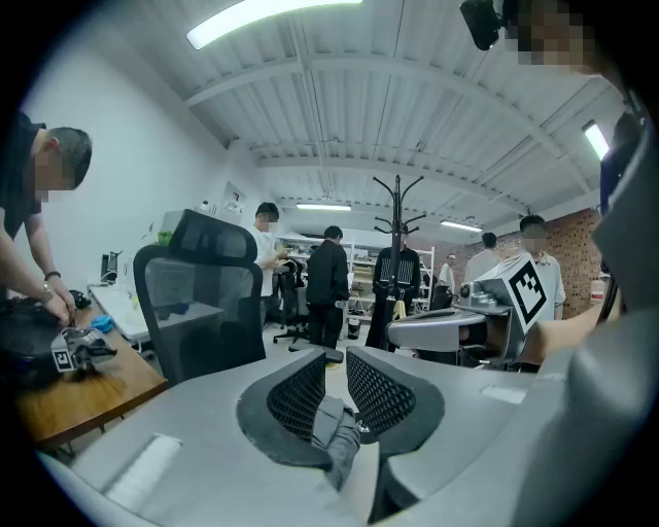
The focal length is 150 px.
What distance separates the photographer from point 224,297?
50.5 cm

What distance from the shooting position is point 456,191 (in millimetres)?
2228

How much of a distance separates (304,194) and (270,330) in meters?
2.920

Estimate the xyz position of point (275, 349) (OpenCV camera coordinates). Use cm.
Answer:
(-71.7, 107.6, 176.7)

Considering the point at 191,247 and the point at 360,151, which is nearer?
the point at 191,247

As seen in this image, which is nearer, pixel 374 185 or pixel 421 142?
pixel 421 142

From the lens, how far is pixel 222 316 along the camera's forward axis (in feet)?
1.563

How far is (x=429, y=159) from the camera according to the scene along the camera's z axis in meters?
1.720

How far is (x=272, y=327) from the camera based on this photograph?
235.4 centimetres

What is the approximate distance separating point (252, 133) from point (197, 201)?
47.22 inches

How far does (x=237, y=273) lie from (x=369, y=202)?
3.418 m

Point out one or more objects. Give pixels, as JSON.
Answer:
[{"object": "grey fabric", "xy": [336, 441]}]

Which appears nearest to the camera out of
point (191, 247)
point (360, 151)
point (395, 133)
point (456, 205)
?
point (191, 247)

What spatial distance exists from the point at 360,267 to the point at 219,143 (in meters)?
3.319

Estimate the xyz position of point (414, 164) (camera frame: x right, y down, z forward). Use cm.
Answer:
(123.6, -151.6, 191.8)

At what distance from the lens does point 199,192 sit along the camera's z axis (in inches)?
56.41

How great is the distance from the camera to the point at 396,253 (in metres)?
0.817

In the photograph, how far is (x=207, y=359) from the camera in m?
0.367
